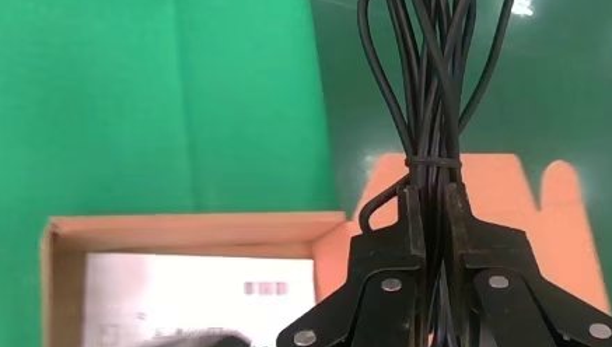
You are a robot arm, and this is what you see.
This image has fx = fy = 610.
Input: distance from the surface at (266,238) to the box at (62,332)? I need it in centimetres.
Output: about 12 cm
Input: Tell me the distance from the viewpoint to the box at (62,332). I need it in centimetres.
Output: about 35 cm
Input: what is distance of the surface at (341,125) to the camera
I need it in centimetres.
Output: about 49 cm
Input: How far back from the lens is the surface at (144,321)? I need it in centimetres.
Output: about 37 cm
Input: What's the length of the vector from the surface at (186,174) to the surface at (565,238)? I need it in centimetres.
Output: about 28 cm
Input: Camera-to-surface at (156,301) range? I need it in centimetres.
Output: about 37 cm
